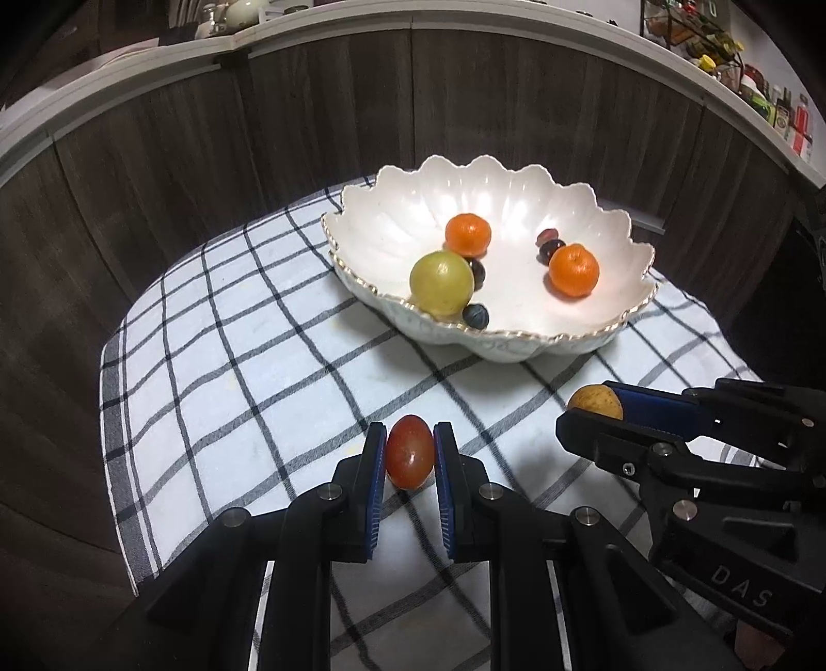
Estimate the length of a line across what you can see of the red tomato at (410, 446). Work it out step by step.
Physical span ≈ 2.9 cm
Edges: (410, 414), (410, 491)
Span in pixels = 491 - 414 = 77 px
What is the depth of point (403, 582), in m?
0.133
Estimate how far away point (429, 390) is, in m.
0.211
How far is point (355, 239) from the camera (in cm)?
26.2
